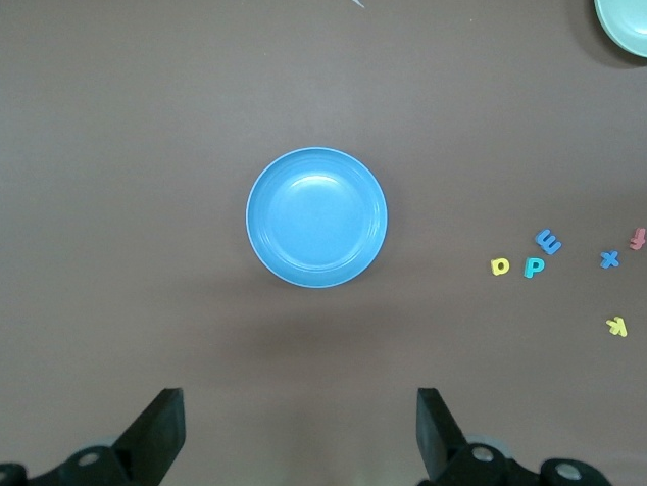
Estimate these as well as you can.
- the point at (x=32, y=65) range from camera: 534mm
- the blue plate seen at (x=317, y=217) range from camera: 569mm
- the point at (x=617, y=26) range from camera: 532mm
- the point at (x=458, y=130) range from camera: 562mm
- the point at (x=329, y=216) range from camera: 569mm
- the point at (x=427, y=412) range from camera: 132mm
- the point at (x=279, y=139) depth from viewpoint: 558mm
